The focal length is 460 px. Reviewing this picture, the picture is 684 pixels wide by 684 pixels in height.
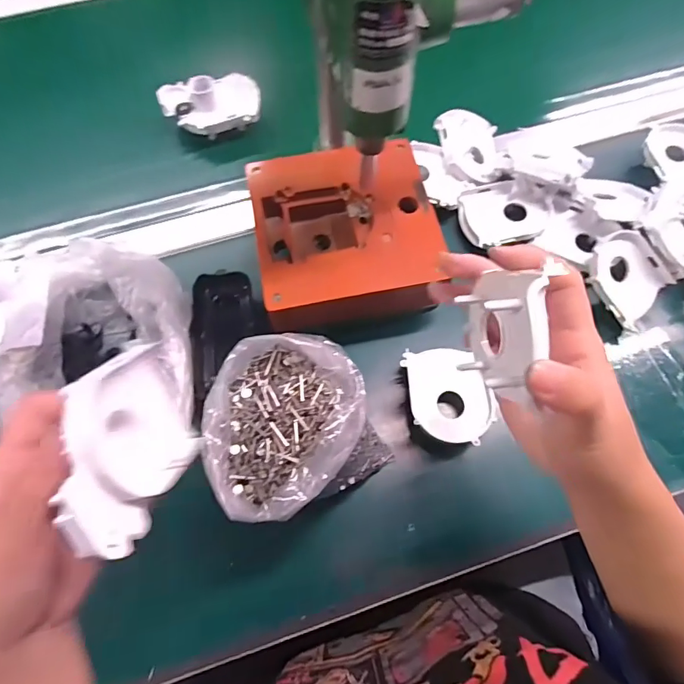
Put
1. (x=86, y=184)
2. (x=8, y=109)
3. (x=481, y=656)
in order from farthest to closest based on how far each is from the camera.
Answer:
(x=86, y=184) > (x=8, y=109) > (x=481, y=656)

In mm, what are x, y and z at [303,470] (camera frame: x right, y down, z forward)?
(-23, 78, 280)

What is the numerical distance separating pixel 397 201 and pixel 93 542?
1.053ft

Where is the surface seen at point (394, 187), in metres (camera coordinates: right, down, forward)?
(0.045, -0.131, 0.390)

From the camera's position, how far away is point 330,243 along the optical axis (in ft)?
1.350

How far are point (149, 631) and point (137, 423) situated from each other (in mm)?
197

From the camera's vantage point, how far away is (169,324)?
0.372 m

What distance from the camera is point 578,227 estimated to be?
0.439m

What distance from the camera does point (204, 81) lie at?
18.77 inches

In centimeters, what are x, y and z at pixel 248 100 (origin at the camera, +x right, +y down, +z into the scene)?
(-10.1, -26.0, 49.6)

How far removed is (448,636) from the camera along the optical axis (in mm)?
300

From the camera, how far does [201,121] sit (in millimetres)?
485

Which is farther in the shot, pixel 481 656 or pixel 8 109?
pixel 8 109

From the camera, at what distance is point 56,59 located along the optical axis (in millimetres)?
1192

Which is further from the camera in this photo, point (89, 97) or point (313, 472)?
point (89, 97)

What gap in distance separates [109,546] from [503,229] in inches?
15.69

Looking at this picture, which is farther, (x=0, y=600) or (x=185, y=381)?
(x=185, y=381)

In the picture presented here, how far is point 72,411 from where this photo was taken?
19.1 centimetres

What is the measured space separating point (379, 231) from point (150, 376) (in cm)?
21.4

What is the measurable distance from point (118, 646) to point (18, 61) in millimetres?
1405

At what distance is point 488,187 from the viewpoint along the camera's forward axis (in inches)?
17.90

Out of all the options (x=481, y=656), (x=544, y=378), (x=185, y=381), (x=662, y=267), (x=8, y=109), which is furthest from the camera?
(x=8, y=109)

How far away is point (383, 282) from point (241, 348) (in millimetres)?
127
